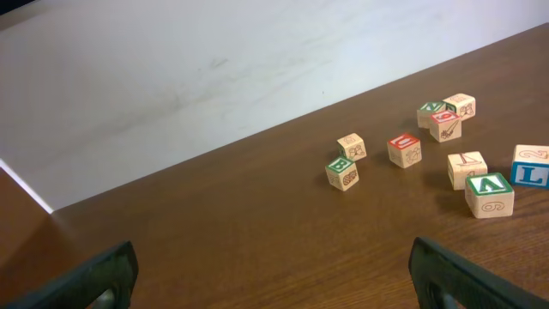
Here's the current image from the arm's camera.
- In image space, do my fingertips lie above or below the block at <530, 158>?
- Below.
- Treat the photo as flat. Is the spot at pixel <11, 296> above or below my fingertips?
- Below.
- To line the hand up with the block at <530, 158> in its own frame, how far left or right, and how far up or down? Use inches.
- Right 9.9 inches / down 2.0 inches.
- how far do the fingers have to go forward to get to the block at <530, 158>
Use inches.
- 6.8 inches.
